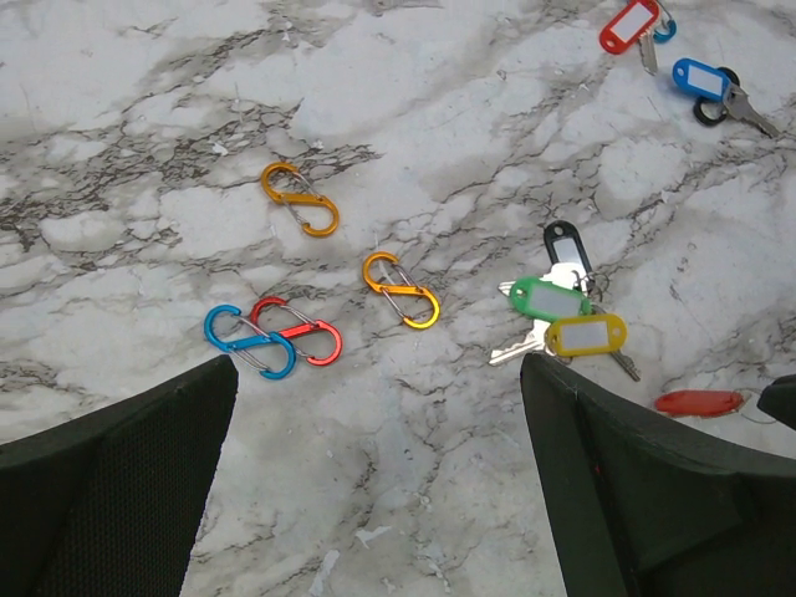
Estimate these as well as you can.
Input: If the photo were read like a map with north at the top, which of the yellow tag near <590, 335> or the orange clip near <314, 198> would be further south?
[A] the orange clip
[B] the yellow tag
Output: [B]
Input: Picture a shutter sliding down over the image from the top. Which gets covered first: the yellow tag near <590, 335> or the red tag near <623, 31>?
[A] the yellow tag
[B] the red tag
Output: [B]
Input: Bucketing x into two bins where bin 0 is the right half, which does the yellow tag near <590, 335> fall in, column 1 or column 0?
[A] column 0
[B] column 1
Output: [A]
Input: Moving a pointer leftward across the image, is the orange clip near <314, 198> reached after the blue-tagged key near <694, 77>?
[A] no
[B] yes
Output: [B]
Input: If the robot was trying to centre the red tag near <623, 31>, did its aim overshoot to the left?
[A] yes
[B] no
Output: [A]
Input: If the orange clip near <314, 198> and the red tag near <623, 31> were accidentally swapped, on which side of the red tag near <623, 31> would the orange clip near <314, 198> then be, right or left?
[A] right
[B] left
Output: [A]
